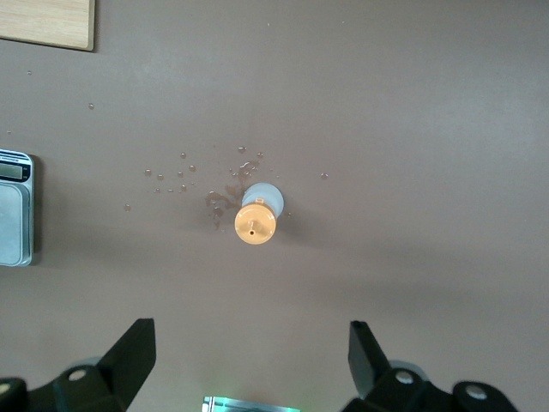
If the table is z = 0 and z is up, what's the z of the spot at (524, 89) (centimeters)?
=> 0.0 cm
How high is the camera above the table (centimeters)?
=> 57.0 cm
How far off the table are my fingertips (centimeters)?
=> 42.1 cm
